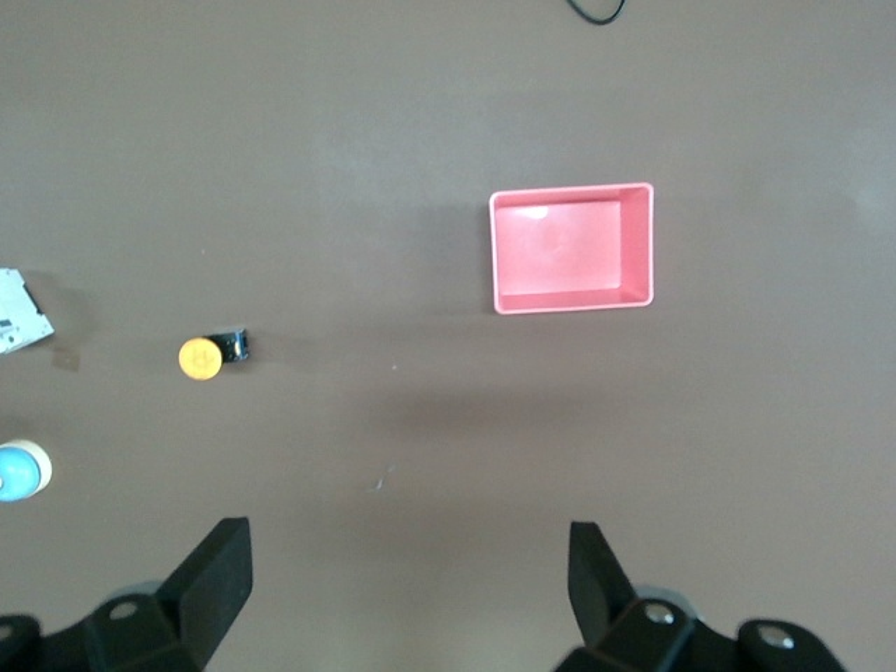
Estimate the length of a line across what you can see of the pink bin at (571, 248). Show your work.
True span ~ 15.5 cm
Opposite edges: (492, 253), (652, 244)
Span in the image = sqrt((652 - 492)**2 + (253 - 244)**2) = 160 px
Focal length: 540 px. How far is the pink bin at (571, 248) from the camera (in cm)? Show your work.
Distance = focal length * true span / span in the image = 540 * 15.5 / 160 = 52.3 cm
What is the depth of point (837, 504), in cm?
60.0
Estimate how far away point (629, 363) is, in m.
0.575
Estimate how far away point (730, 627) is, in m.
0.627
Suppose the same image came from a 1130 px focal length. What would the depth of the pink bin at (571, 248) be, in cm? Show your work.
Distance = focal length * true span / span in the image = 1130 * 15.5 / 160 = 109.5 cm
